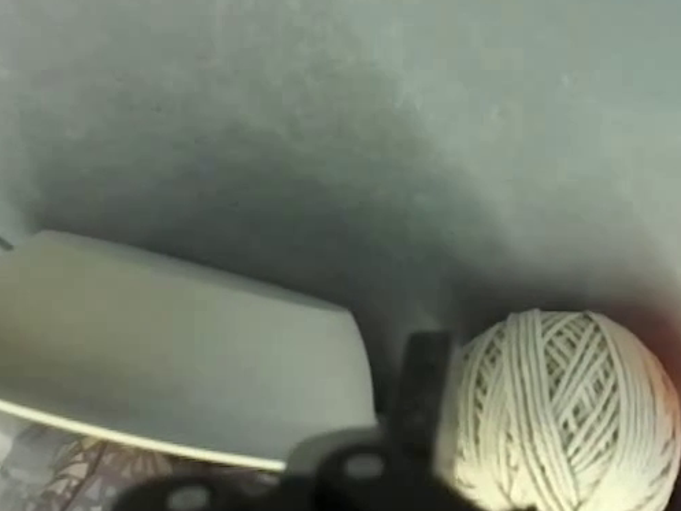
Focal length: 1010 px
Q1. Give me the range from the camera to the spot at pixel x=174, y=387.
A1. That's 252mm.

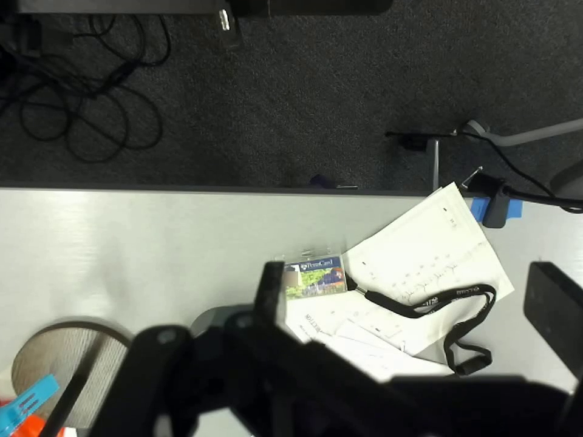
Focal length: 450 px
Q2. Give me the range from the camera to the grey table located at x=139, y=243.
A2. That's 579mm.

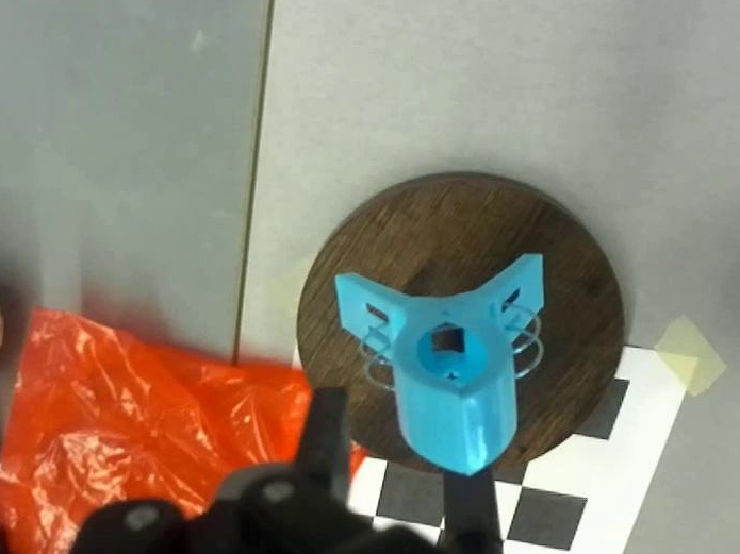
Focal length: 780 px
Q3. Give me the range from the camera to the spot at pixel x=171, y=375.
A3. That's 410mm.

